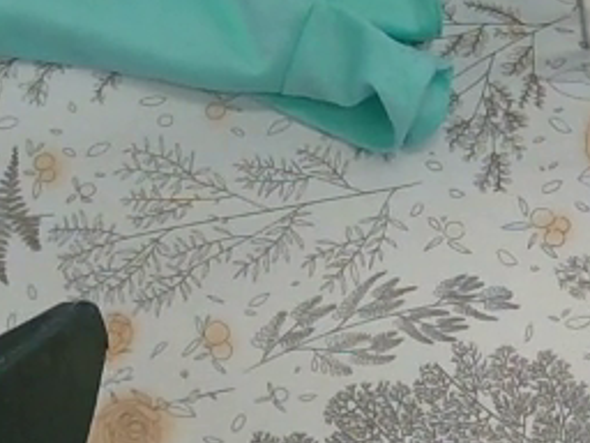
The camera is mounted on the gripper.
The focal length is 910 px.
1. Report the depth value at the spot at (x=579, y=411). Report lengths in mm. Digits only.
347
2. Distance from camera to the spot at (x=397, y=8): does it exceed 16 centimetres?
yep
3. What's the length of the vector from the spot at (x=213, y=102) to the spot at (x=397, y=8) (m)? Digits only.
0.092
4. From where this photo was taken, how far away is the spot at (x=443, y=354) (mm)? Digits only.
360
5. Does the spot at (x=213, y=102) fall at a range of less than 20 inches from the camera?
yep
